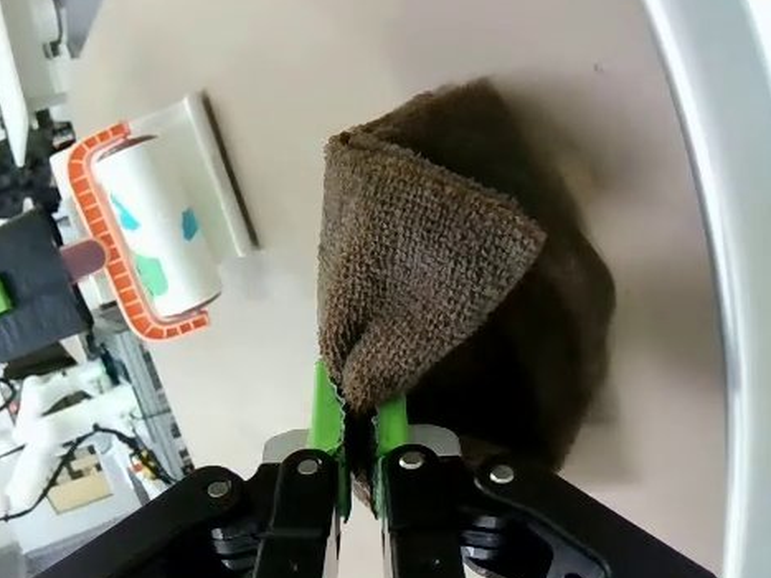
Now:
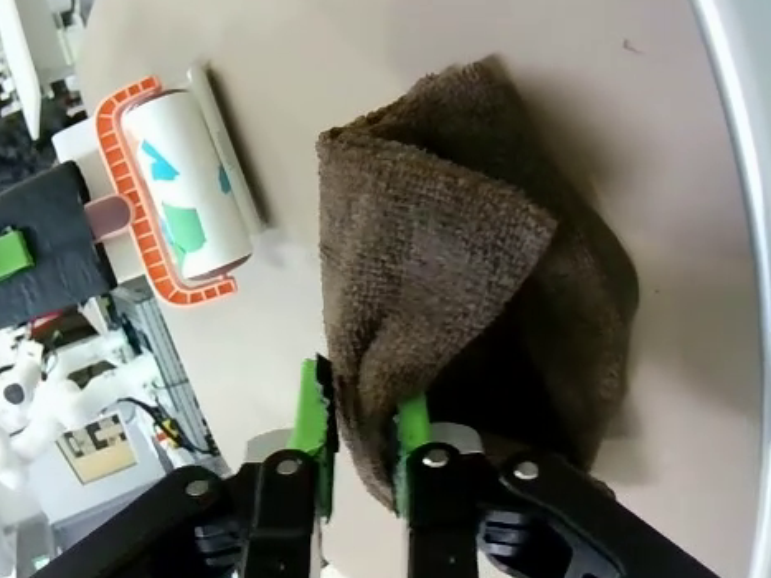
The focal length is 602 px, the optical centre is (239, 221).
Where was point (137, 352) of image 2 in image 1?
[115, 382]
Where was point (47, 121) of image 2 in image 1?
[33, 149]
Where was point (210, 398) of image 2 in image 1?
[193, 426]
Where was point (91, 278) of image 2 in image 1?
moved
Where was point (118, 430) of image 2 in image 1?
[93, 460]
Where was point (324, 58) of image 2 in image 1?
[322, 86]
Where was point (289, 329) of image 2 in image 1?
[278, 352]
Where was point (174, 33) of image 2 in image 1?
[172, 62]
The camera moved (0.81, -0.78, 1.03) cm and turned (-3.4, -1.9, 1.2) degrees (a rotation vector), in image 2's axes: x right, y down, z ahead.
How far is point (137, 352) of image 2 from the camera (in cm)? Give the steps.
In image 1: (115, 382)
Lens distortion: small
Without the rotation = (115, 382) rotated by (3.4, 1.9, -1.2) degrees = (140, 346)
Disparity in y = 346 − 352 = -6 px, too small to triangulate
Depth by eye ≈ 230.8 cm
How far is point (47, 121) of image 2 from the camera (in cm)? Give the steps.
In image 1: (33, 149)
Lens distortion: too large to triangulate
Depth by eye ≈ 169.5 cm
